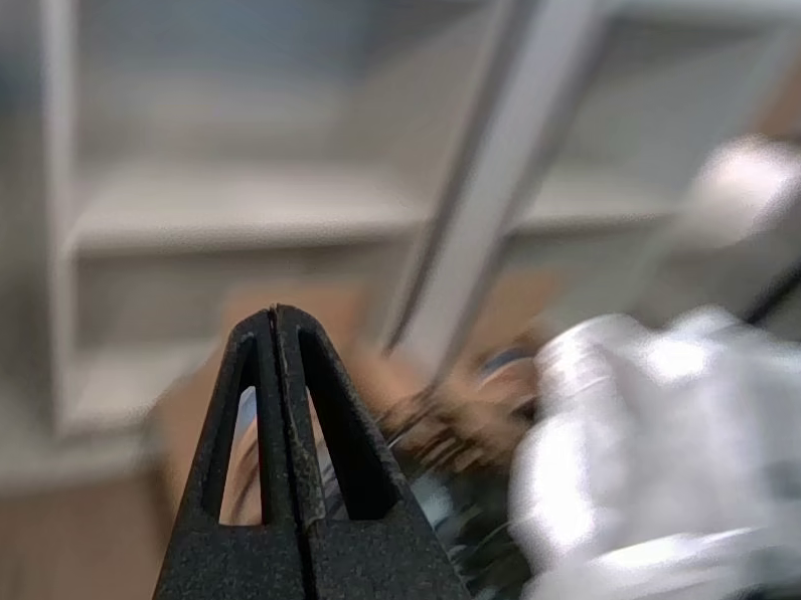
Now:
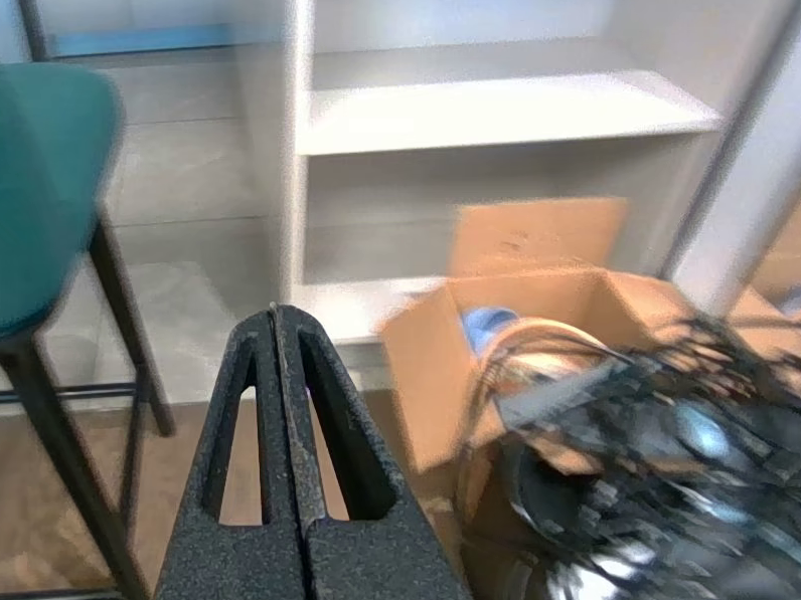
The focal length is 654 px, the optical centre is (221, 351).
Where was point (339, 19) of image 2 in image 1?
[99, 106]
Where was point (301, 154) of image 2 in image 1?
[63, 249]
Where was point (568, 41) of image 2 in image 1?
[307, 142]
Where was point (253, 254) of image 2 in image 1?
[21, 329]
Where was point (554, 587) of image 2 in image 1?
out of view
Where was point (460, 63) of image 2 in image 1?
[216, 157]
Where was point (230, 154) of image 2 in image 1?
out of view
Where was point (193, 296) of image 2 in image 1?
out of view
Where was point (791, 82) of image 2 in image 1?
[473, 200]
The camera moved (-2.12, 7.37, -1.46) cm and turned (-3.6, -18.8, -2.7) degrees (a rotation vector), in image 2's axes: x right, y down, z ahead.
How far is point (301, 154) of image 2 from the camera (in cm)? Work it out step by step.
Same point in image 1: (63, 249)
Lens distortion: small
Without the rotation = (63, 249) rotated by (3.6, 18.8, 2.7) degrees = (286, 207)
Parallax in y = 207 − 154 = 53 px
Pixels from centre = 207 − 351 = -144 px
Depth = (focal length × move down − pixels from centre × move ahead) ÷ parallax = (654 × 7.37 − (-144) × (-1.46)) ÷ 53 = (4819.98 − 210.24) ÷ 53 = 4609.74 ÷ 53 = 87.0 cm
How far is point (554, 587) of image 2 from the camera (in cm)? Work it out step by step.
Same point in image 1: out of view, so can't triangulate
Estimated depth ≈ 59.3 cm
